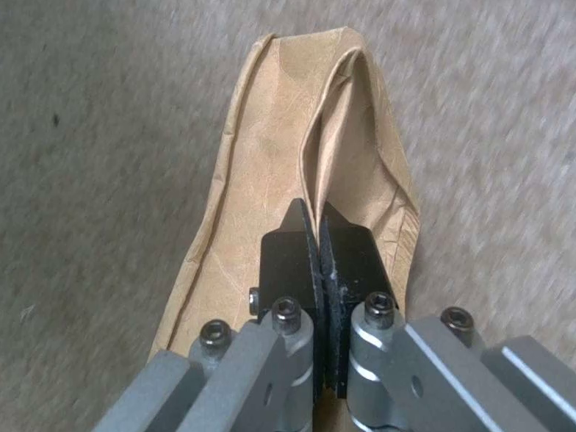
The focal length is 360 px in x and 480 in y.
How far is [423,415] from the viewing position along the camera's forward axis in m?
0.076

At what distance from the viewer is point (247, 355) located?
76 millimetres

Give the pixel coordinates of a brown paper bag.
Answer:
(278, 173)

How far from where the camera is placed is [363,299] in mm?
98

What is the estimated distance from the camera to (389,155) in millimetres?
144

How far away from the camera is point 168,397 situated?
0.235 feet

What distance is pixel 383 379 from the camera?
8.9 cm

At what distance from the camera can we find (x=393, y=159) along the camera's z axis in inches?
5.69
